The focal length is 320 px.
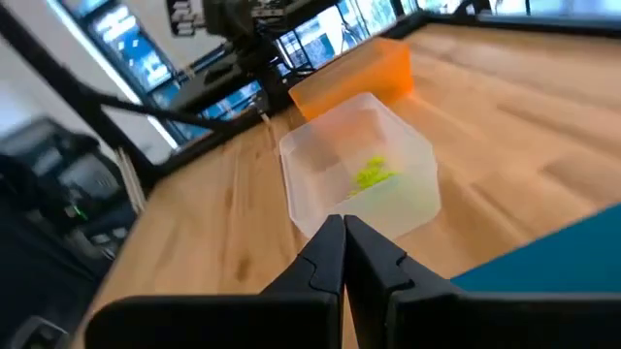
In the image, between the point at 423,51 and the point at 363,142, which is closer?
the point at 363,142

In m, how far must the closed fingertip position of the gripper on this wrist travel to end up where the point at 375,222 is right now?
0.158

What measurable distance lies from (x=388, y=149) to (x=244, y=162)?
294 millimetres

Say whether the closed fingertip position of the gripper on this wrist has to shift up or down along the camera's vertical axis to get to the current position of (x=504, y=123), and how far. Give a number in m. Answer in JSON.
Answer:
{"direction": "up", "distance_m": 0.071}

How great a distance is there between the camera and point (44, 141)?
80.3 cm

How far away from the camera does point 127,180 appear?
2.219ft

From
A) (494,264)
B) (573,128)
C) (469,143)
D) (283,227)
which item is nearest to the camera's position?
(494,264)

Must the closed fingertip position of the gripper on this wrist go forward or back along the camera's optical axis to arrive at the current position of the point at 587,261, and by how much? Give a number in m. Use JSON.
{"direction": "forward", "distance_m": 0.029}

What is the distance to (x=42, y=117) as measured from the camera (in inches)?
70.71

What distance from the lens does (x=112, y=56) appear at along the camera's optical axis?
3285mm

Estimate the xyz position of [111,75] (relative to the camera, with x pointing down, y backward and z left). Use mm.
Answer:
(-1029, -3229, 2128)

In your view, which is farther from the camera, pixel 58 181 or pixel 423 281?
pixel 58 181

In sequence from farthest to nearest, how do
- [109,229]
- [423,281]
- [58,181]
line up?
[109,229]
[58,181]
[423,281]

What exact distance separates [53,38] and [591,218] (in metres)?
4.052

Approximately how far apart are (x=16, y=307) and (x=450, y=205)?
2.350m

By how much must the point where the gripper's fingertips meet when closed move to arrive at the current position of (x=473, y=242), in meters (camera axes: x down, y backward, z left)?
(0.033, -0.128, -0.108)

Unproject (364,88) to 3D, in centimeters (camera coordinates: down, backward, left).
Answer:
(-12.5, -45.7, -6.9)

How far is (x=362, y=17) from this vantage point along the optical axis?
3155 millimetres

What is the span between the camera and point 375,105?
1.251 ft

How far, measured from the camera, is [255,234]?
15.16 inches

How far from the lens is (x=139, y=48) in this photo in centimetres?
328.3

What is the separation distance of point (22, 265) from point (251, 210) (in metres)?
2.102

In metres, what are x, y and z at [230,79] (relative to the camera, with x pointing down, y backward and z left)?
(-0.324, -1.076, 0.295)

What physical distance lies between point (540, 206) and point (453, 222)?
63 millimetres

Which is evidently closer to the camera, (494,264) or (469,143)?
(494,264)

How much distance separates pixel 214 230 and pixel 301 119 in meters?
0.272

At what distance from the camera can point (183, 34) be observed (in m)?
0.505
